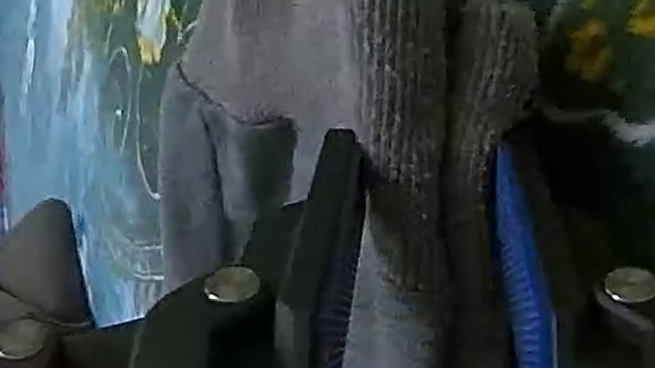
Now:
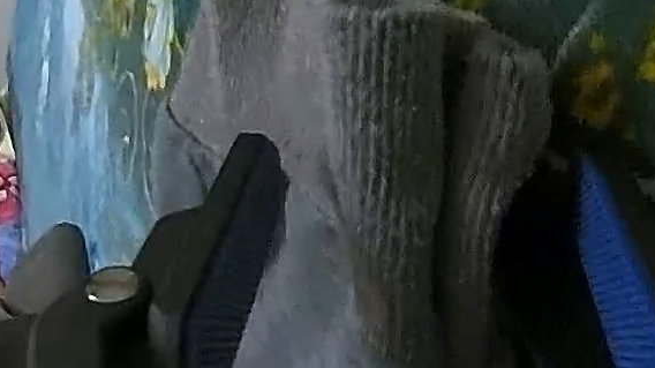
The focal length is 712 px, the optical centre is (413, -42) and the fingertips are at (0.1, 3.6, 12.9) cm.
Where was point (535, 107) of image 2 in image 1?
[523, 55]
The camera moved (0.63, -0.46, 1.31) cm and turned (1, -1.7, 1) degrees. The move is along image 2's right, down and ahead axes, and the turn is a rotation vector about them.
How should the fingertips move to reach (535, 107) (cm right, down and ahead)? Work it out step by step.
Match in image 1: (523, 55)
Lens distortion: small
Without the rotation = (523, 55) rotated by (-1, 1.7, -1) degrees = (547, 66)
Disparity in y = 66 - 107 = -41 px
Pixels from centre = 66 - (-42) = 108 px
Depth = (focal length * move down - pixels from centre * move ahead) / disparity = (712 * (-0.46) - 108 * 1.31) / (-41) = (-327.52 - 141.48) / (-41) = -469 / (-41) = 11.4 cm
Right of the camera = (x - centre x) * depth / focal length = (535 - 413) * 11.4 / 712 = 2.0 cm
Down from the camera = (y - centre y) * depth / focal length = (107 - (-42)) * 11.4 / 712 = 2.4 cm
Offset = (right, down, depth) - fingertips = (2.0, 2.4, 11.4) - (0.1, 3.6, 12.9) = (1.9, -1.2, -1.5) cm
Between the fingers? maybe
